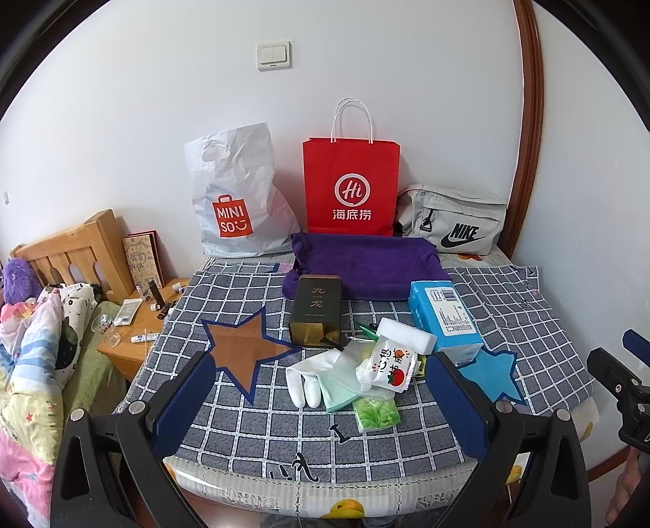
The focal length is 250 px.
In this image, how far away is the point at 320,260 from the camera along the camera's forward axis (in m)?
0.598

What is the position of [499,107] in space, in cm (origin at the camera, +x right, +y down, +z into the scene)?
(56.4, -55.2, 48.8)

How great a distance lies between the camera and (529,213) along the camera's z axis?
616 mm

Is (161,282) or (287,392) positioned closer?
(287,392)

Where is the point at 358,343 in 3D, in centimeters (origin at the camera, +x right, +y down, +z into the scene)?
(5.7, 9.4, 37.3)

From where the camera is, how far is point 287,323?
0.440 metres

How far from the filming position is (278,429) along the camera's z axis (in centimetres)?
29.1

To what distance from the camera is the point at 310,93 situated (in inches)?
20.29

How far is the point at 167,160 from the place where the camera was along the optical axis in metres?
0.601

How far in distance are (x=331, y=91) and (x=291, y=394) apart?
2.241 ft

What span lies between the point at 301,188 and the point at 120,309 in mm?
779

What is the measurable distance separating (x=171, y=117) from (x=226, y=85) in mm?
197

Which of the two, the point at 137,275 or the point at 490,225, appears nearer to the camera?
the point at 490,225

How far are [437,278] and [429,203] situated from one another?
0.210 metres

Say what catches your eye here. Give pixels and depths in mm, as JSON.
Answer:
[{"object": "checked cloth", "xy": [252, 431], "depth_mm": 286}, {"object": "white glove", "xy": [303, 380], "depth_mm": 339}, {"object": "snack packet", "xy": [390, 366], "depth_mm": 295}, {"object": "white sponge", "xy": [404, 335], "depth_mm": 325}, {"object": "mint cloth", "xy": [339, 390], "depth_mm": 308}, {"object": "blue tissue pack", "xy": [441, 315], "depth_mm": 379}]

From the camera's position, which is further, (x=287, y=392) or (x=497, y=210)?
(x=497, y=210)

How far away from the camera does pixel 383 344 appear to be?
0.306 metres

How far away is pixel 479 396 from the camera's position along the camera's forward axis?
7.0 centimetres
